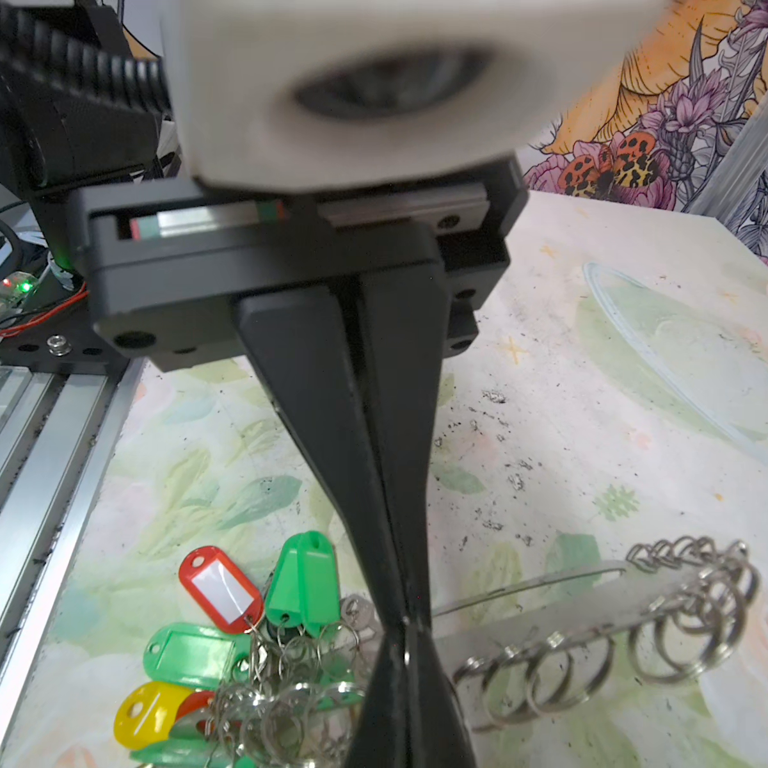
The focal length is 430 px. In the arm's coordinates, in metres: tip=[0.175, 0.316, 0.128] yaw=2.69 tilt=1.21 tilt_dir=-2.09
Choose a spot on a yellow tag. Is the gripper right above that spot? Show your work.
Yellow tag: pixel (146, 710)
Where the gripper would land: (351, 738)
Error right in the picture ≈ -0.080 m
Error up in the picture ≈ 0.005 m
Picture right, in the arm's axes = (cos(yaw), sin(yaw)) = (cos(2.69), sin(2.69)) = (-0.900, 0.436)
Picture up, in the arm's axes = (-sin(yaw), cos(yaw)) = (-0.436, -0.900)
Move = error right × picture right + error up × picture up = -0.080 × (-0.900, 0.436) + 0.005 × (-0.436, -0.900) = (0.070, -0.039) m
New position = tip + move = (0.175, 0.316) + (0.070, -0.039) = (0.245, 0.277) m
Distance to move = √(0.070² + (-0.039)²) = 0.080 m
Lined up (within 0.02 m)? 0.080 ≥ 0.02, so no
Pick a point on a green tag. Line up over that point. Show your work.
Green tag: pixel (194, 654)
Where the gripper would land: (351, 738)
Error right in the picture ≈ -0.069 m
Error up in the picture ≈ 0.025 m
Picture right, in the arm's axes = (cos(yaw), sin(yaw)) = (cos(2.69), sin(2.69)) = (-0.900, 0.436)
Picture up, in the arm's axes = (-sin(yaw), cos(yaw)) = (-0.436, -0.900)
Move = error right × picture right + error up × picture up = -0.069 × (-0.900, 0.436) + 0.025 × (-0.436, -0.900) = (0.051, -0.053) m
New position = tip + move = (0.175, 0.316) + (0.051, -0.053) = (0.226, 0.263) m
Distance to move = √(0.051² + (-0.053)²) = 0.074 m
Already lined up (within 0.02 m)? 0.074 ≥ 0.02, so no
